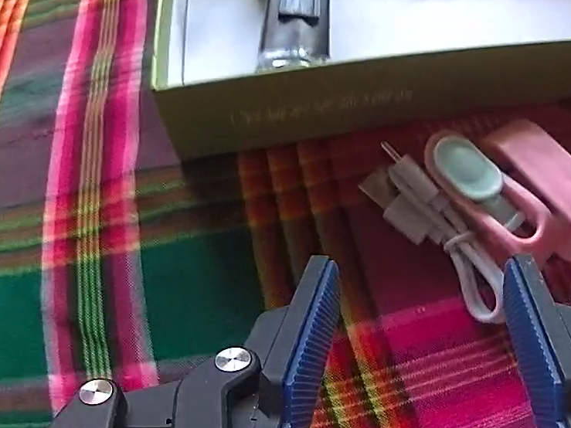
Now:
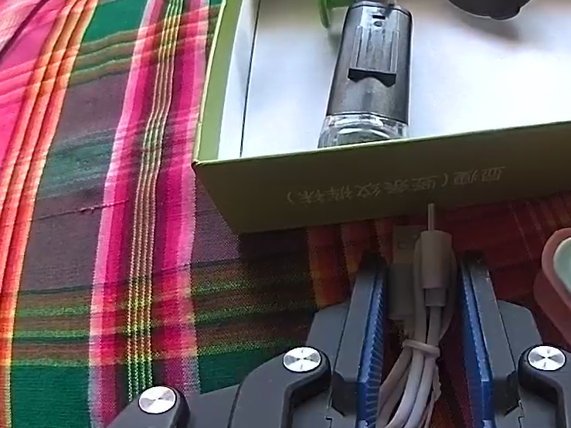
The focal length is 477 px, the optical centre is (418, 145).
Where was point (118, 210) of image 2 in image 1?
[69, 132]
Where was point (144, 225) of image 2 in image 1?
[93, 143]
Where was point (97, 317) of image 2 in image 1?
[50, 224]
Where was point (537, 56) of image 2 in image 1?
[442, 4]
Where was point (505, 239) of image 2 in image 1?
[405, 147]
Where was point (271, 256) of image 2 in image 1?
[205, 161]
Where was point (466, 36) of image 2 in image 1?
out of view
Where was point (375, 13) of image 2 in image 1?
out of view
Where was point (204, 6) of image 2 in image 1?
out of view
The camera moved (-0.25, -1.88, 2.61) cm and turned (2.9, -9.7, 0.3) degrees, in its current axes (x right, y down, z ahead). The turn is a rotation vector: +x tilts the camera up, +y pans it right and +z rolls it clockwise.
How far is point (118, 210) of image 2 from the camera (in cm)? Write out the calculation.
In image 1: (69, 132)
Lens distortion: too large to triangulate
Depth by eye ≈ 14.0 cm
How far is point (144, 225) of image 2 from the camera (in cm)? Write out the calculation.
In image 1: (93, 143)
Lens distortion: too large to triangulate
Depth by eye ≈ 13.7 cm
